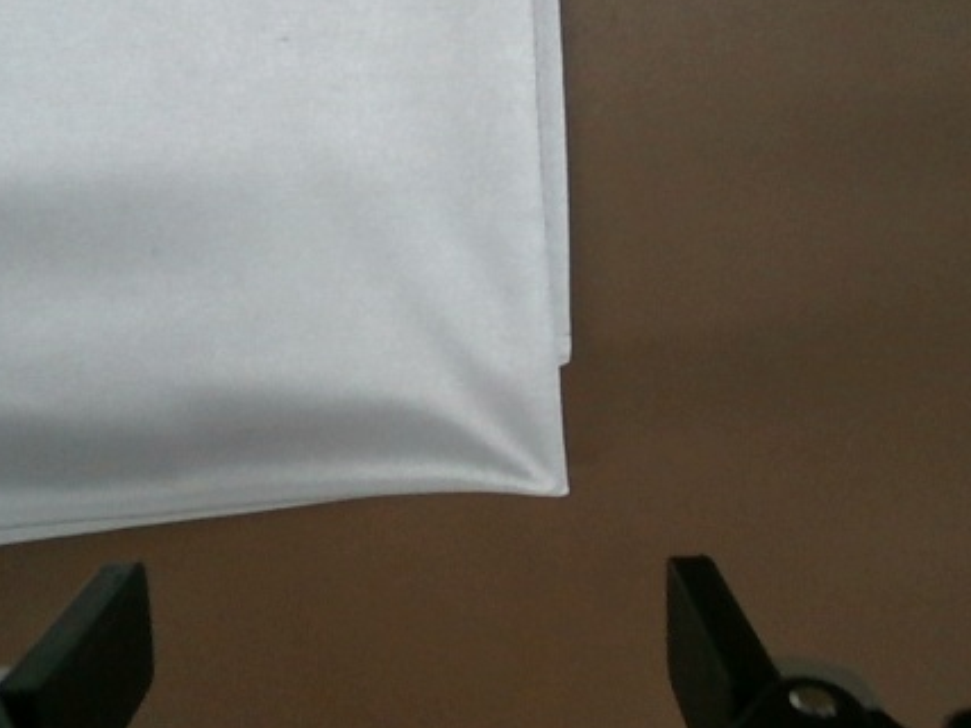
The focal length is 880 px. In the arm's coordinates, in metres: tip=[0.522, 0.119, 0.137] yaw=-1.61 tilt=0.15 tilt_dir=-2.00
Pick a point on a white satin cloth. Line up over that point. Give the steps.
White satin cloth: pixel (153, 85)
Going straight down, the gripper lands at: (377, 366)
Gap right in the picture ≈ -0.065 m
Gap up in the picture ≈ 0.092 m
Picture right, in the arm's axes = (cos(yaw), sin(yaw)) = (cos(-1.61), sin(-1.61)) = (-0.039, -0.999)
Picture up, in the arm's axes = (-sin(yaw), cos(yaw)) = (0.999, -0.039)
Move = gap right × picture right + gap up × picture up = -0.065 × (-0.039, -0.999) + 0.092 × (0.999, -0.039) = (0.094, 0.061) m
New position = tip + move = (0.522, 0.119) + (0.094, 0.061) = (0.616, 0.180) m
Distance to move = √(0.094² + 0.061²) = 0.112 m
Already lined up (within 0.02 m)? 0.112 ≥ 0.02, so no
